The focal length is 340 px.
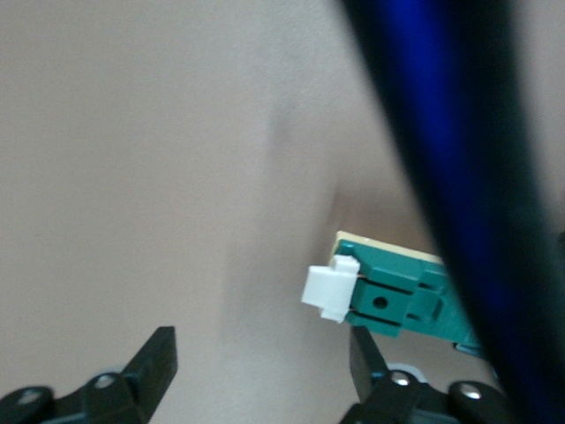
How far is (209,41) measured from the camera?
0.714 feet

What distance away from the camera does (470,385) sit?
0.100 meters

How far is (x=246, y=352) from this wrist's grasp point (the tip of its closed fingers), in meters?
0.117

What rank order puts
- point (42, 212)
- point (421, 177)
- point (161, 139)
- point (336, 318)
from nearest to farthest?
point (336, 318)
point (421, 177)
point (161, 139)
point (42, 212)

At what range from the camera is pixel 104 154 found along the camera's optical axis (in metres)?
0.249

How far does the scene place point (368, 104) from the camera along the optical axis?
8.36 inches

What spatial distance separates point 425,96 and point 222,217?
0.506 ft

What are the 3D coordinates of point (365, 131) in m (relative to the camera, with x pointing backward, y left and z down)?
(-0.217, -0.051, -0.052)

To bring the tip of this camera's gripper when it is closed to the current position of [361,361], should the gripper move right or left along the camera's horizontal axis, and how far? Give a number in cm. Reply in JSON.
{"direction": "right", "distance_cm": 3.9}

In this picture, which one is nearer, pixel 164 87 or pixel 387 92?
pixel 387 92

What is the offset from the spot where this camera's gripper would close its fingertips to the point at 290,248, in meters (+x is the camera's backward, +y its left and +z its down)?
(-0.078, -0.015, -0.035)

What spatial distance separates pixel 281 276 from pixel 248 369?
87 mm

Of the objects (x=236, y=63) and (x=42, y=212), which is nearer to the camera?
(x=236, y=63)

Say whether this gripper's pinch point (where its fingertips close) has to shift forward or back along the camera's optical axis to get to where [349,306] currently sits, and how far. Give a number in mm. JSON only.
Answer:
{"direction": "forward", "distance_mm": 37}

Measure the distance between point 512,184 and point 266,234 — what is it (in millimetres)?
161

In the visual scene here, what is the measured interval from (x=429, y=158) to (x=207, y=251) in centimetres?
16.5

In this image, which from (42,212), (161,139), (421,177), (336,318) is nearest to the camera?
(336,318)

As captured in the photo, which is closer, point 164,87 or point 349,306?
point 349,306

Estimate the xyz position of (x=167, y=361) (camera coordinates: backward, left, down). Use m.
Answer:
(-0.142, 0.049, 0.062)

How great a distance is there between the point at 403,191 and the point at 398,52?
8.4cm

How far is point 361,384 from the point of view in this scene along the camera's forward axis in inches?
5.02

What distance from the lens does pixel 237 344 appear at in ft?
0.875

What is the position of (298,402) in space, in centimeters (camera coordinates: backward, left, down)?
(-27.2, -1.1, 15.2)

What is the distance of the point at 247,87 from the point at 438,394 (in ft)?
0.635

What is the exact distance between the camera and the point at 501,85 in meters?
0.198

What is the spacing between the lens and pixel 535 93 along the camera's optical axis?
0.198 m

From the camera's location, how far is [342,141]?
22.0cm
